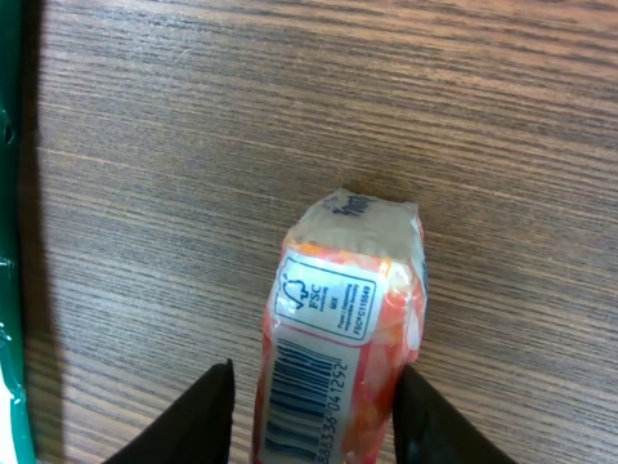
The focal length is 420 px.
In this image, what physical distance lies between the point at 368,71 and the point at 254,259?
6.5cm

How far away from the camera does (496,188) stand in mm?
111

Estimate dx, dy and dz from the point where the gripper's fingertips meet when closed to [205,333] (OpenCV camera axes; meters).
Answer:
(-0.036, 0.000, 0.048)

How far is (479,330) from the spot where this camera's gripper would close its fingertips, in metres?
0.056

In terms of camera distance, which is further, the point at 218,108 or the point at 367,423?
the point at 218,108

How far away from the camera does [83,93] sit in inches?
5.19

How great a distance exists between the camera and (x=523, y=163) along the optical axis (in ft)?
0.355

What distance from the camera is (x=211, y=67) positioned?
4.76 inches

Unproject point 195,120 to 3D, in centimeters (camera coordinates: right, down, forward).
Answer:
(-3.4, -3.4, 12.6)

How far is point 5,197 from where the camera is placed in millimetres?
139

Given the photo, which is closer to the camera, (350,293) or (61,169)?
(350,293)

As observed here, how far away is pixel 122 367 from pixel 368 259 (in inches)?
4.86

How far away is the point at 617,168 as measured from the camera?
104 mm

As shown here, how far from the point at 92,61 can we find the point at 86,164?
32 mm

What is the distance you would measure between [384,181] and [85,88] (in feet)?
0.321

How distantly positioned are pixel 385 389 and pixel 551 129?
7.8 centimetres

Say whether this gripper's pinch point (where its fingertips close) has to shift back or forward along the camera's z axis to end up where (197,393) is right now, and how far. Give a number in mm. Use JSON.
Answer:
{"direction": "back", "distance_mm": 19}

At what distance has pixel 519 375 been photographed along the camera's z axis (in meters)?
0.122

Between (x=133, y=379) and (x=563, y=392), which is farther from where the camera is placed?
(x=133, y=379)

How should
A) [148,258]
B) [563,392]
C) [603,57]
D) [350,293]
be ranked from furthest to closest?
[148,258], [563,392], [603,57], [350,293]

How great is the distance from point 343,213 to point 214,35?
0.228 feet

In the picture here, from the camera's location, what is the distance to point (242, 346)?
140 millimetres

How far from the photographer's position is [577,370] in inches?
4.65

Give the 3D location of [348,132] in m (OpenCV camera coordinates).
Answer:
(0.011, -0.028, 0.116)

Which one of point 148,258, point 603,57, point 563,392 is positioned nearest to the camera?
point 603,57

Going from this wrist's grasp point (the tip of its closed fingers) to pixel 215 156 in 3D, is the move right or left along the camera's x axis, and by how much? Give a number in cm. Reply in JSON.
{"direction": "left", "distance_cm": 2.9}

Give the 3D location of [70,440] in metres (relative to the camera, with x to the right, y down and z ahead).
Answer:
(-0.098, 0.085, 0.171)
